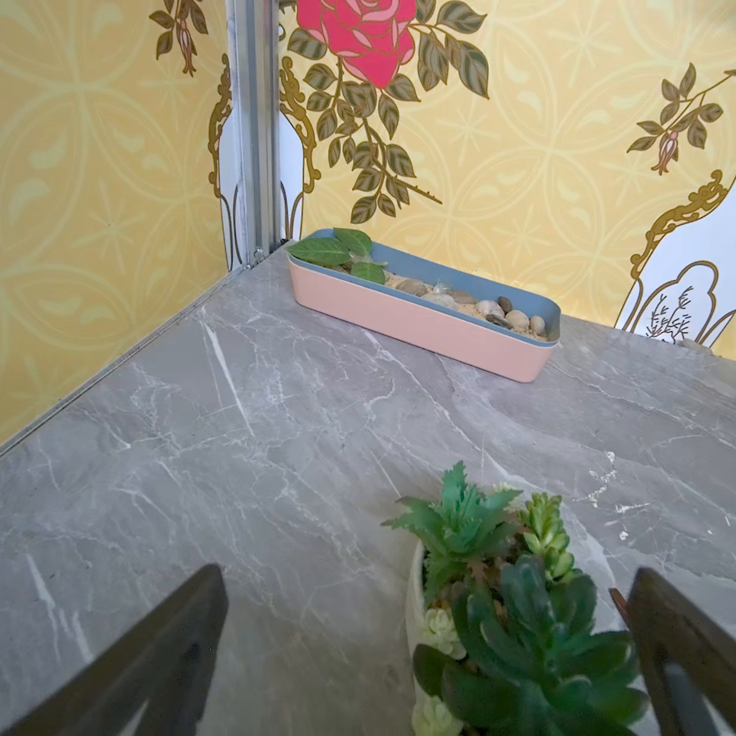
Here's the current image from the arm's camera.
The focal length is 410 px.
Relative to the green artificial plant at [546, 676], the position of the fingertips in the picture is higher.
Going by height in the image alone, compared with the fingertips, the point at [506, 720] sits lower.
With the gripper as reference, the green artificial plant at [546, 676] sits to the right.
